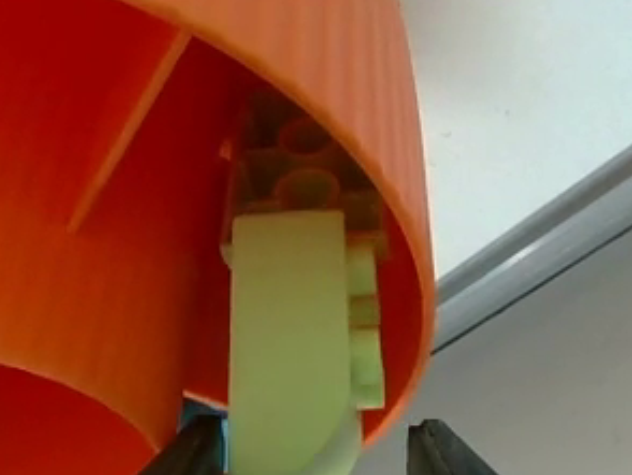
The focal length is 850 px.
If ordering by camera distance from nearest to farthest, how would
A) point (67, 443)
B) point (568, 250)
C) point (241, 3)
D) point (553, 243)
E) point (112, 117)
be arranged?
point (241, 3) → point (112, 117) → point (67, 443) → point (553, 243) → point (568, 250)

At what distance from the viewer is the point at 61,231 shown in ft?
0.40

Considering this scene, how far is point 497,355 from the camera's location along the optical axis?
0.35 metres

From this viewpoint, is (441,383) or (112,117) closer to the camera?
(112,117)

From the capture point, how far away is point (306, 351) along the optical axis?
5.14 inches

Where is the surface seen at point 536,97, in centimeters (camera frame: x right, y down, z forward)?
(5.8, -3.6, 22.5)

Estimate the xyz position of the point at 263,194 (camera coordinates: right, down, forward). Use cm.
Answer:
(-1.0, -0.8, 15.6)

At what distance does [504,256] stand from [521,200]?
49 millimetres

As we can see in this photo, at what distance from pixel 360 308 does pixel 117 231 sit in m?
0.04

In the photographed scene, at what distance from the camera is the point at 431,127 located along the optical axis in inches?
9.18

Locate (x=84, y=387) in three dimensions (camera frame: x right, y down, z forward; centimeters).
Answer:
(-3.1, 2.0, 11.2)

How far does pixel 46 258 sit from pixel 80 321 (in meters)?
0.01

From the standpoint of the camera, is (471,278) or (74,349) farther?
(471,278)

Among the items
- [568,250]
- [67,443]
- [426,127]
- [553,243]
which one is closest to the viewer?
[67,443]

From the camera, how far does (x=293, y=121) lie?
0.16m

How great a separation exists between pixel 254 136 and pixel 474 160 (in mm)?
95

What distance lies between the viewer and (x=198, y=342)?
0.499ft

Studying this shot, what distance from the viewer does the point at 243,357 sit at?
13.1 centimetres

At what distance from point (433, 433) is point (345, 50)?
59mm

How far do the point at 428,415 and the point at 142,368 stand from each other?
263mm

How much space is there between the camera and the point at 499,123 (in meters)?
0.23

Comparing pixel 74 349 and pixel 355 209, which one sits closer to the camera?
pixel 74 349

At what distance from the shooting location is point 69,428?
6.34 inches
